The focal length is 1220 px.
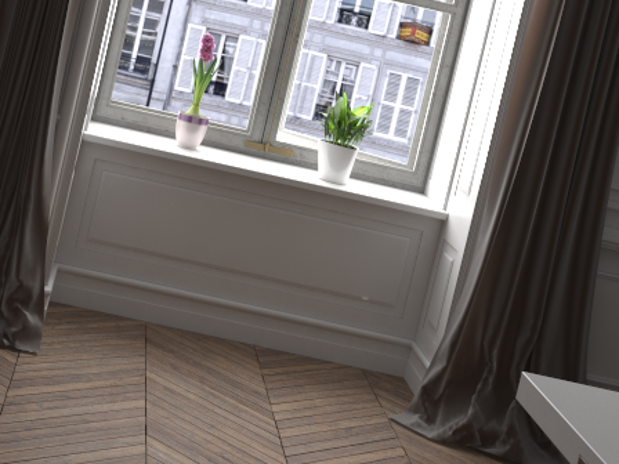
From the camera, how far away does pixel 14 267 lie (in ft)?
14.2

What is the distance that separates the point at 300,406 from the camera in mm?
4476

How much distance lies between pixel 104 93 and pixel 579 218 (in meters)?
1.94

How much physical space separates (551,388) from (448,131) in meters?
2.60

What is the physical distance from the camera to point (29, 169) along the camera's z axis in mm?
4274

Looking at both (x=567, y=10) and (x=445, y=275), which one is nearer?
(x=567, y=10)

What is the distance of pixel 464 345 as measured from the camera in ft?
15.2

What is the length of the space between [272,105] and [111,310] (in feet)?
3.54

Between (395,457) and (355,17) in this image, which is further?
(355,17)

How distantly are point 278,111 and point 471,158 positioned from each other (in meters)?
0.85

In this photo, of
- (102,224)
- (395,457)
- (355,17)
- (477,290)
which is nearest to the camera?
(395,457)

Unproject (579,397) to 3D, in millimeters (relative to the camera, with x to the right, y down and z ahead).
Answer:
(536, 321, 2630)

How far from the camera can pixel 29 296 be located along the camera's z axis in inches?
171

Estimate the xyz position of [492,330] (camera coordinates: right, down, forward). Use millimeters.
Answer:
(646, 340, 4602)

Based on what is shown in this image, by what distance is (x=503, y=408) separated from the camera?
4610mm

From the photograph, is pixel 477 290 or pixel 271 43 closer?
pixel 477 290

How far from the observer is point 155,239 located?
4.90 m

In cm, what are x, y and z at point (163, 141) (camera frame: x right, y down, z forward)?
(-59, -36, 499)

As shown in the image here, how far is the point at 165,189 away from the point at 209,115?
3.23m

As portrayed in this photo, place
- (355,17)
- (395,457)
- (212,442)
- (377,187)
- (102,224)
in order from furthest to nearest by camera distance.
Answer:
(355,17), (377,187), (102,224), (395,457), (212,442)

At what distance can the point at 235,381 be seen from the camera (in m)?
4.54

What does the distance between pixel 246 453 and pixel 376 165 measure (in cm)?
172

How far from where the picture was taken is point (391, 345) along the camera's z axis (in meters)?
5.11
